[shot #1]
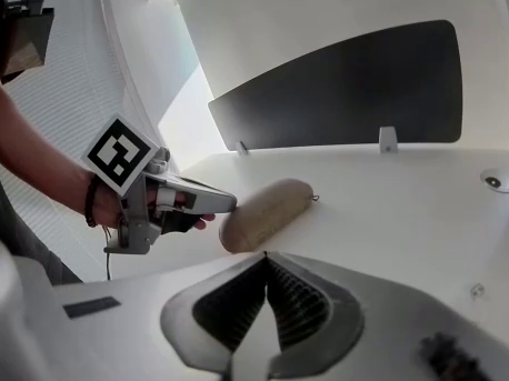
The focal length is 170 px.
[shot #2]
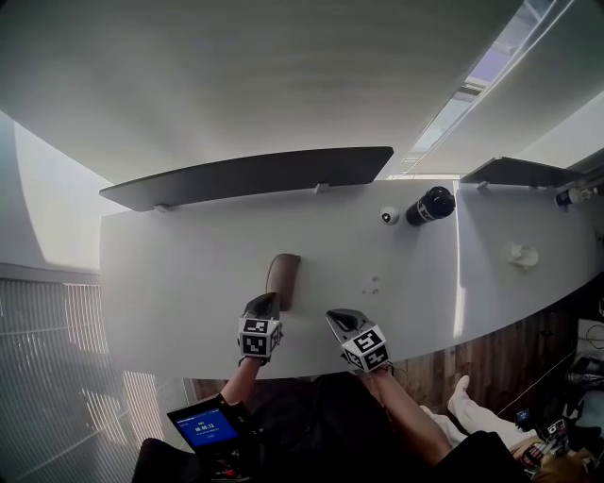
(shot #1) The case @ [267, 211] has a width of 6.7 cm.
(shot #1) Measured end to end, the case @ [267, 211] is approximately 15.9 cm.
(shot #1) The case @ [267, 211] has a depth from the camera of 23.8 cm.
